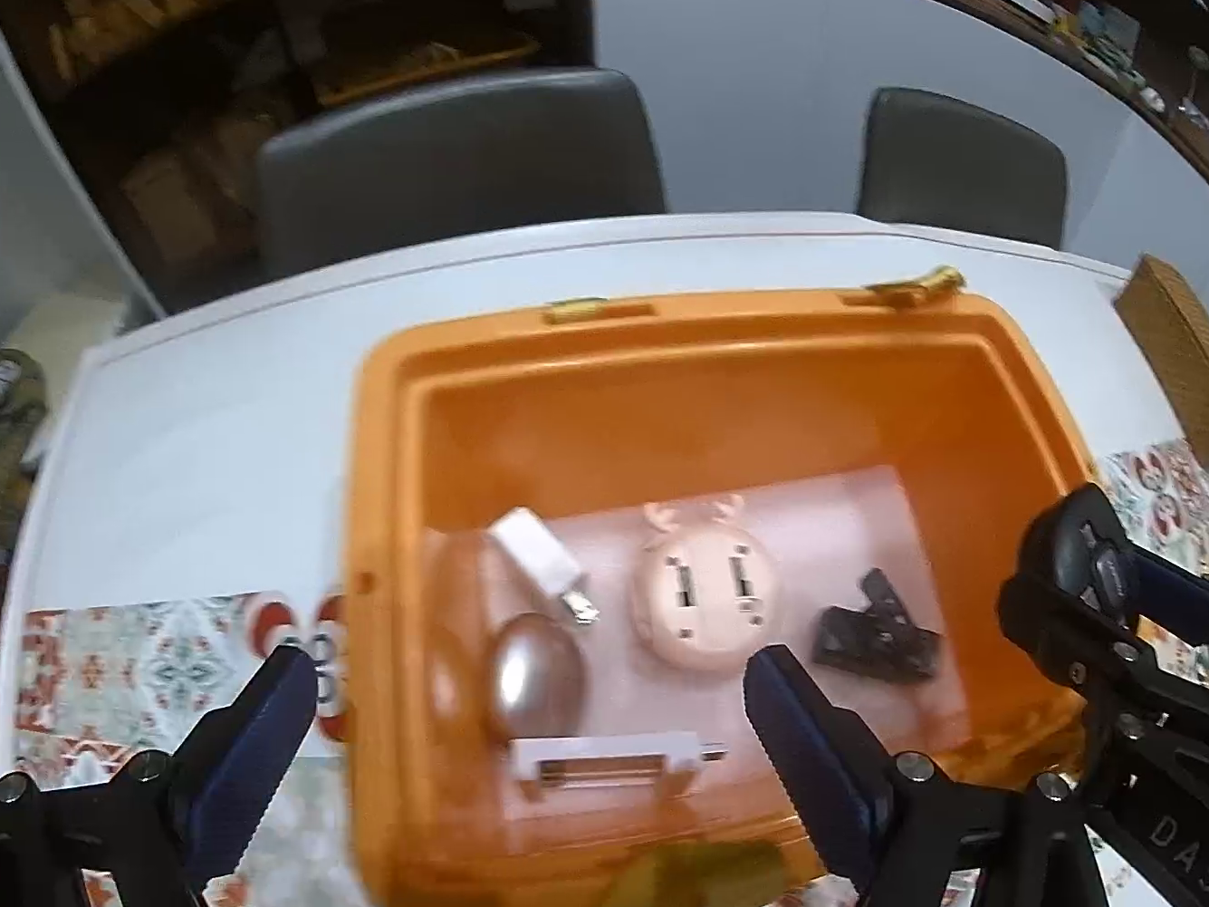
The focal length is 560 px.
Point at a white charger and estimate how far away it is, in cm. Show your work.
Position in the image: (538, 557)
Opposite edges: (505, 515), (596, 621)
Size in the image = √((596 − 505)² + (621 − 515)²) = 140 px
True size ≈ 6.8 cm
Depth = focal length × true size / size in the image = 560 × 6.8 / 140 = 27.2 cm
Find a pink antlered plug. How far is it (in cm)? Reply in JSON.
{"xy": [705, 598], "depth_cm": 23.6}
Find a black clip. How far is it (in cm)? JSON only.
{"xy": [877, 630], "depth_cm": 22.2}
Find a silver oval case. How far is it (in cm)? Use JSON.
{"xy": [538, 675], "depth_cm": 22.8}
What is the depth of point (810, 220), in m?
0.429
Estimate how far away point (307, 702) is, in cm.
10.4
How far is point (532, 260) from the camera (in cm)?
42.2
